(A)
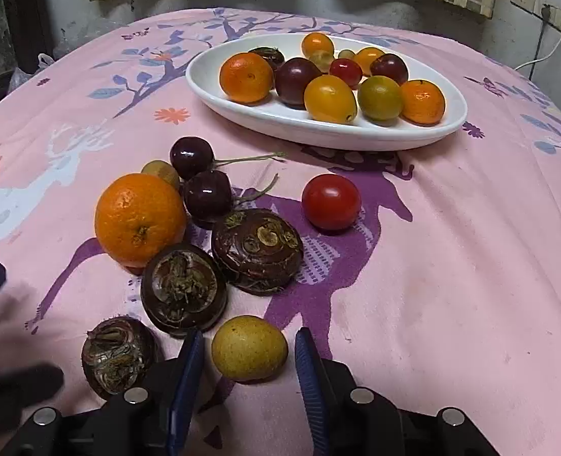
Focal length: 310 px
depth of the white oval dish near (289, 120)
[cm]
17.9 cm
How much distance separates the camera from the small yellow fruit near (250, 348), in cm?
10.3 cm
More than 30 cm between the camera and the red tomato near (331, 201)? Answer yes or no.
no
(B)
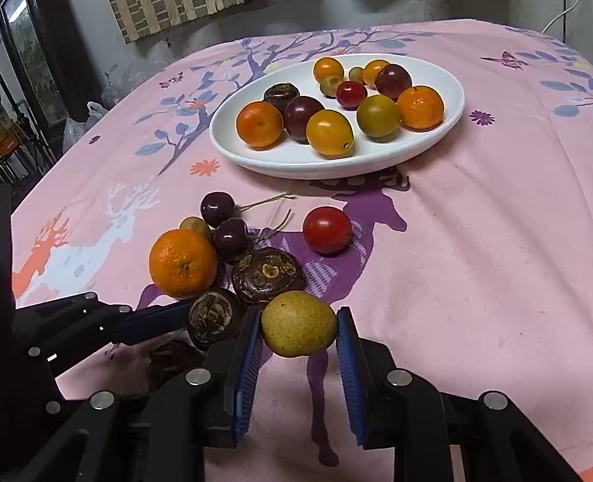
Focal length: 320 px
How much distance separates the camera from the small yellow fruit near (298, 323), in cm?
10.7 cm
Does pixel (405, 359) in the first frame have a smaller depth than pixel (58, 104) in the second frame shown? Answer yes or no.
yes
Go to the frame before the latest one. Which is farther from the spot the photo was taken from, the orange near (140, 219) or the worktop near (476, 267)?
the worktop
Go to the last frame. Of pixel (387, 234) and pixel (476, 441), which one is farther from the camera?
pixel (387, 234)
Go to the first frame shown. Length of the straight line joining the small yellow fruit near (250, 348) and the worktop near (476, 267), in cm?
13.0 cm
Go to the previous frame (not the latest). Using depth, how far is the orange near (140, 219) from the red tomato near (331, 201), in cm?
9.2 cm
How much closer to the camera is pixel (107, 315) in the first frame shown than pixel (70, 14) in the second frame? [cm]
87.6 cm
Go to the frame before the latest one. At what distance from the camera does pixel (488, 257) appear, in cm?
14.6 cm
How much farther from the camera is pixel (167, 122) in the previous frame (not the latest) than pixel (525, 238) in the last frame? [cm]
8.7 cm
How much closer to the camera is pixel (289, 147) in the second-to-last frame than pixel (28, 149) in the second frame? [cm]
149.7 cm
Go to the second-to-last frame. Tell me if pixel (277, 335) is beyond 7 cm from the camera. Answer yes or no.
yes
